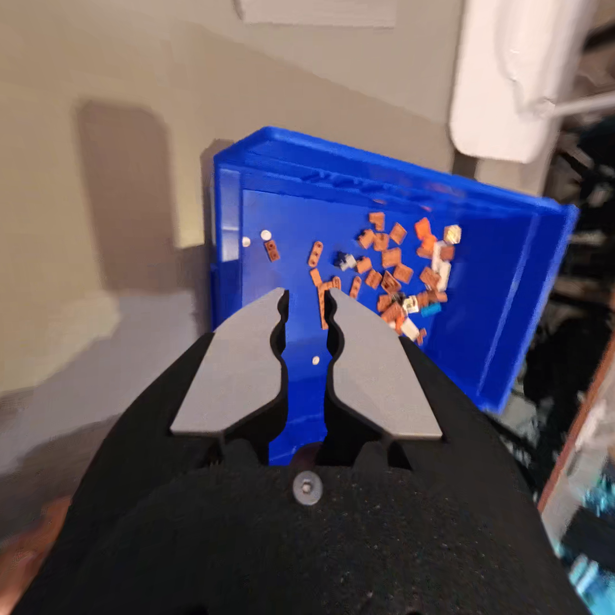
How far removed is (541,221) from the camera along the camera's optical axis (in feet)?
0.792

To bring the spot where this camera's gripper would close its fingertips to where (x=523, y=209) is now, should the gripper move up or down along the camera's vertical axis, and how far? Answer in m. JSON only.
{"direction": "up", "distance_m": 0.079}

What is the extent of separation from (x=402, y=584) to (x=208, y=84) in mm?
246

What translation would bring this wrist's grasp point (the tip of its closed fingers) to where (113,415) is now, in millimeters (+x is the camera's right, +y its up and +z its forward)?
(-159, -97, 67)

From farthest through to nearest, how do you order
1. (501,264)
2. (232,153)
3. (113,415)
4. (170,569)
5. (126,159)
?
1. (501,264)
2. (113,415)
3. (126,159)
4. (232,153)
5. (170,569)

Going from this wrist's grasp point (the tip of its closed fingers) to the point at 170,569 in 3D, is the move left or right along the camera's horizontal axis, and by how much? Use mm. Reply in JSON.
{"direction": "left", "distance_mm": 21}

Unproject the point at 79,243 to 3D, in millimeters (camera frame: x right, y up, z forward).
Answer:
(-148, 41, 168)

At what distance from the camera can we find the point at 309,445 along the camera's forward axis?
0.182m

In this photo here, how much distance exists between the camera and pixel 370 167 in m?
0.134

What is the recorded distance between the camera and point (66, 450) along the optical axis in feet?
0.668

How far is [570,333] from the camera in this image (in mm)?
1470

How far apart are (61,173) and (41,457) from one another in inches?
8.18

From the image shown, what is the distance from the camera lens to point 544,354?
1.622 meters

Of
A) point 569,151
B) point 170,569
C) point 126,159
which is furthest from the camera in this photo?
point 569,151

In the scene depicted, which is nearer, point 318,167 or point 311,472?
point 311,472

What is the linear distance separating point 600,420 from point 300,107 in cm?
185.9

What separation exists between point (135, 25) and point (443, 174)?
198 mm

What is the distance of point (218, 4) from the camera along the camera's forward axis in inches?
6.36

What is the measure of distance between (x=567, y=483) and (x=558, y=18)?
209.8cm

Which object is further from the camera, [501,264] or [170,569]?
[501,264]

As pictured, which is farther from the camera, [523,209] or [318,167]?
[523,209]

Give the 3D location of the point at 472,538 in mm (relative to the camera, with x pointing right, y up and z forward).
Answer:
(28, -39, 44)

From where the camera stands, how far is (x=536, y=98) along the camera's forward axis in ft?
0.970

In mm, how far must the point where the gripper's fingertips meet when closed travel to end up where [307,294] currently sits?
106

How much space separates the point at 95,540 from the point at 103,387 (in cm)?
19.8

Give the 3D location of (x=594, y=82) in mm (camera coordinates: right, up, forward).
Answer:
(1845, 1448, 1660)

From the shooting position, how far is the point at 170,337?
21.1 centimetres
